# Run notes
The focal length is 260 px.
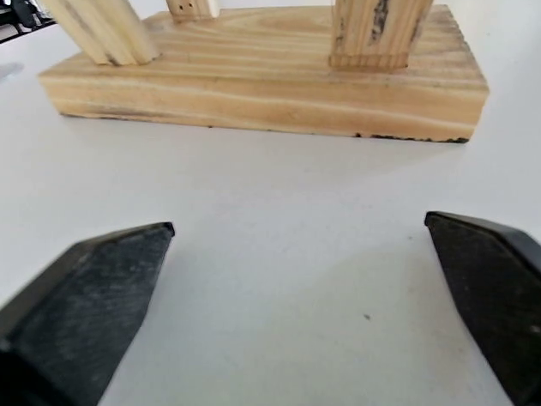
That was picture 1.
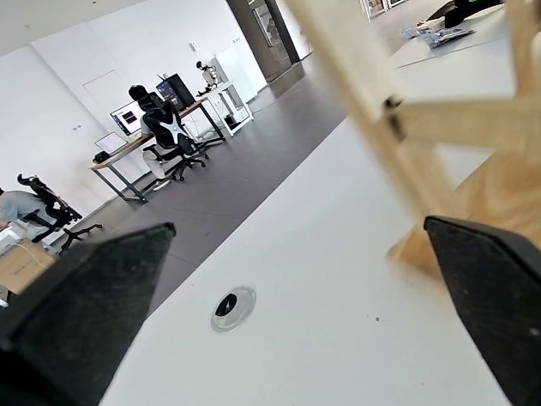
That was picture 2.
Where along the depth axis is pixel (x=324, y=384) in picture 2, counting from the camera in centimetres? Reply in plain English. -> It's about 20 cm away.
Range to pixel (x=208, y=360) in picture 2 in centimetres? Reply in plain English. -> About 28 cm from the camera.
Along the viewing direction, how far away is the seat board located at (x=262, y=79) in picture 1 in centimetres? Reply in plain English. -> About 15 cm from the camera.
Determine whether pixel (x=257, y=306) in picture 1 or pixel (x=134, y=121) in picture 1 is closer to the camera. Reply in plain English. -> Pixel (x=257, y=306) in picture 1 is nearer.
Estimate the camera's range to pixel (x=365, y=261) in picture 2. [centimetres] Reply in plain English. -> Close to 28 cm.
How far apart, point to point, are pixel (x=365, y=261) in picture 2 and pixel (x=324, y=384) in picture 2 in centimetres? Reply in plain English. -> Looks like 13 cm.
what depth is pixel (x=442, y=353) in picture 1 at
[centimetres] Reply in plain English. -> Close to 8 cm.
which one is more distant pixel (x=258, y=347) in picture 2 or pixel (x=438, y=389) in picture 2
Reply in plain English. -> Farther: pixel (x=258, y=347) in picture 2
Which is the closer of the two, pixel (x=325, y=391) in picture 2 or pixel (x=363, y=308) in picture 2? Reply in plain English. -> Pixel (x=325, y=391) in picture 2 is the nearer one.
